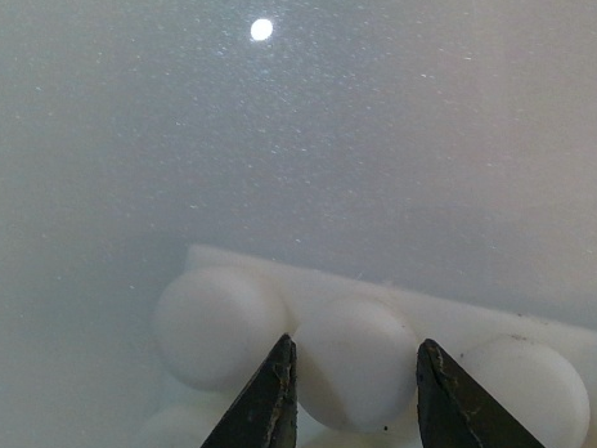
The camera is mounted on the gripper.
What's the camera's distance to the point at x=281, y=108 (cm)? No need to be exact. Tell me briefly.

11 cm, roughly.

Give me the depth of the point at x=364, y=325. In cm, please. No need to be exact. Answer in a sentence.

That's 10 cm.

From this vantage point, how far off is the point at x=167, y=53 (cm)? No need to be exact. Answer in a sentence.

That's 12 cm.

